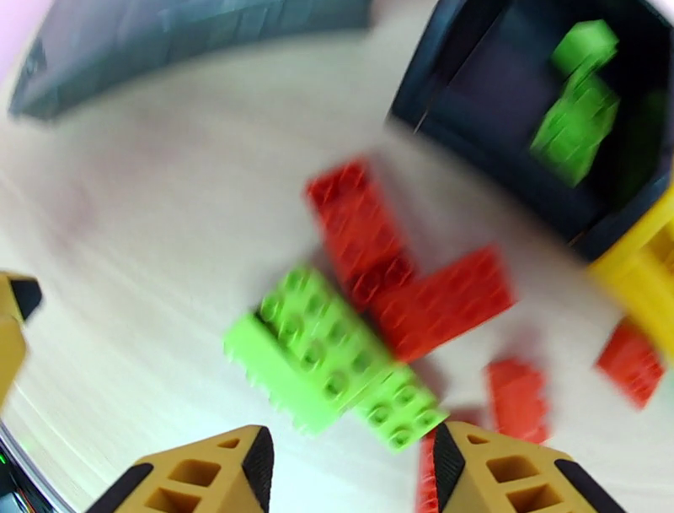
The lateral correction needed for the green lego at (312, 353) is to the left.
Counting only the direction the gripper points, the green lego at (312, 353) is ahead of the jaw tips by 2.2 inches.
